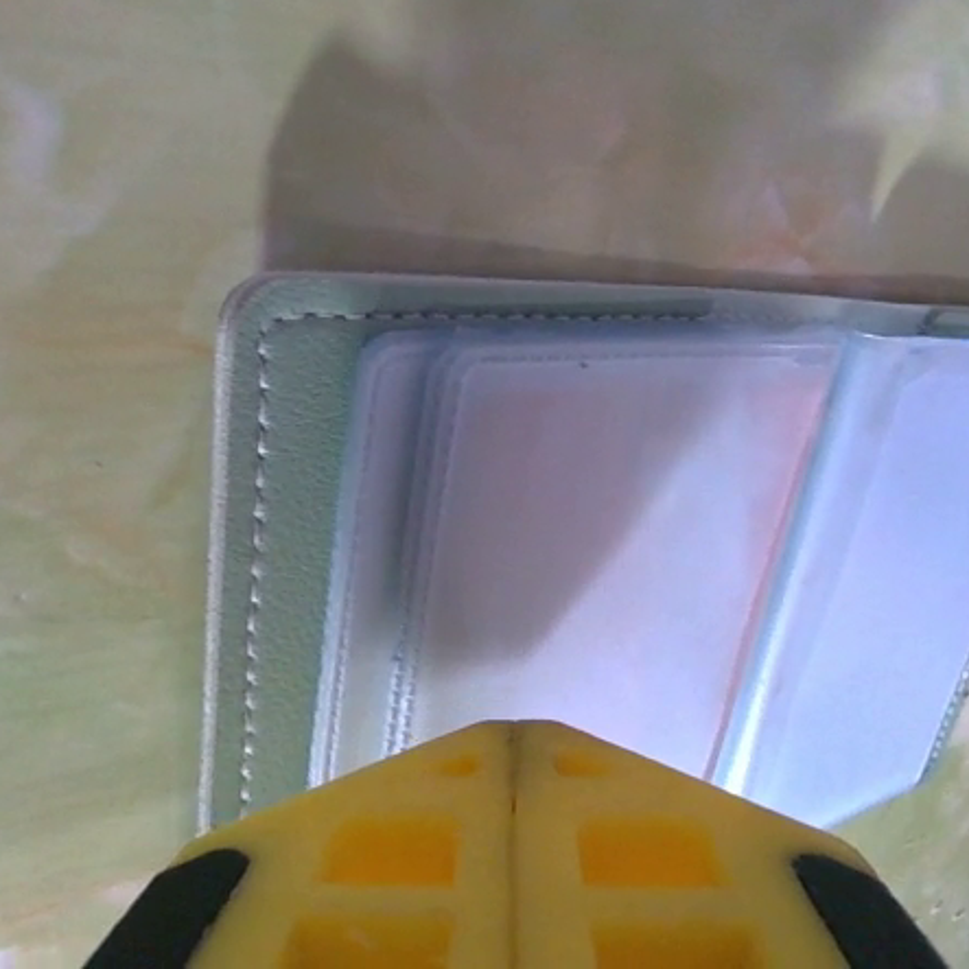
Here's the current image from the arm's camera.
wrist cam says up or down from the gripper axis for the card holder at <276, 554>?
Up
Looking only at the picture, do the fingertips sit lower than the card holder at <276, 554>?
Yes
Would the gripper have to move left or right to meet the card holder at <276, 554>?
Left
